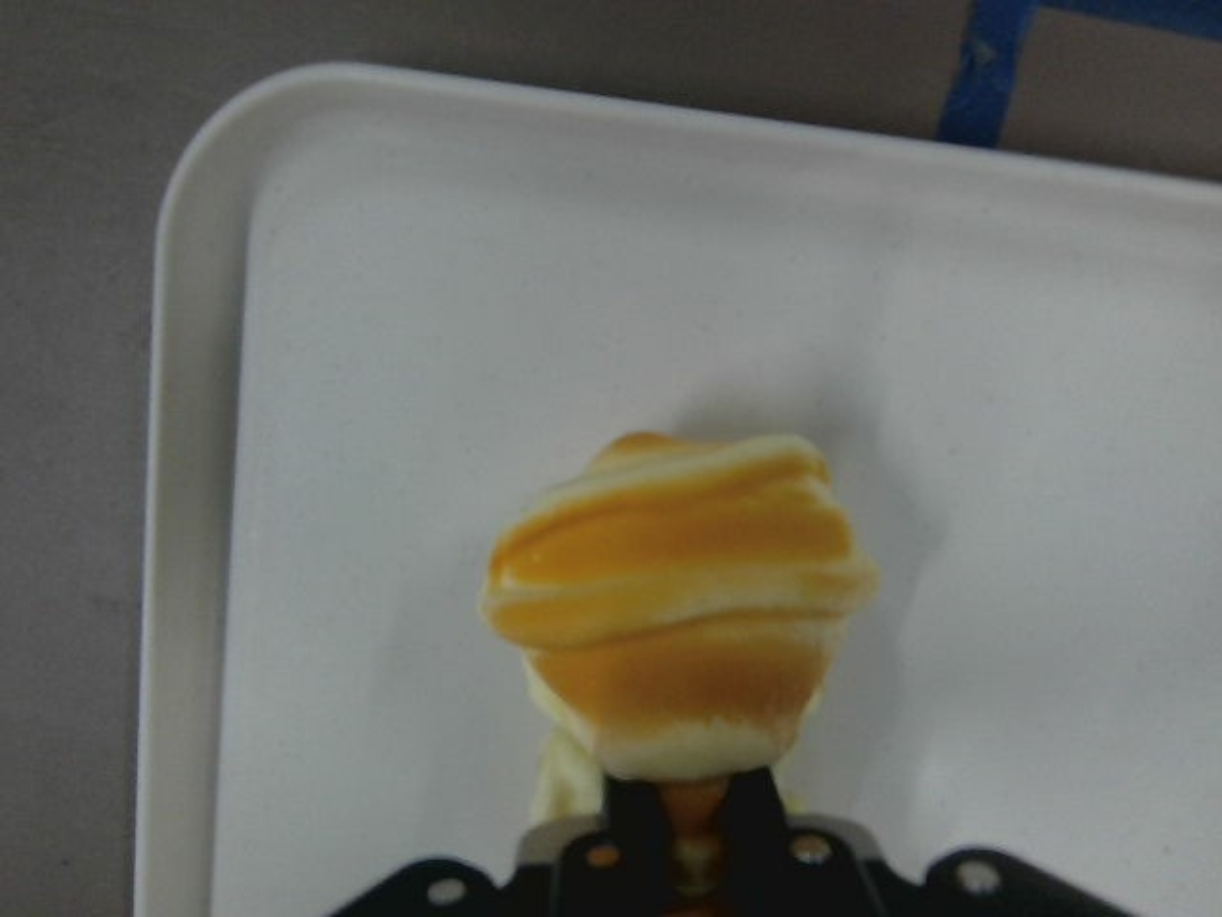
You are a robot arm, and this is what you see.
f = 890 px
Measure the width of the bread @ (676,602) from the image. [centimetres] Probably around 5.4 centimetres.
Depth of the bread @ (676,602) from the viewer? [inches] Roughly 4.9 inches from the viewpoint.
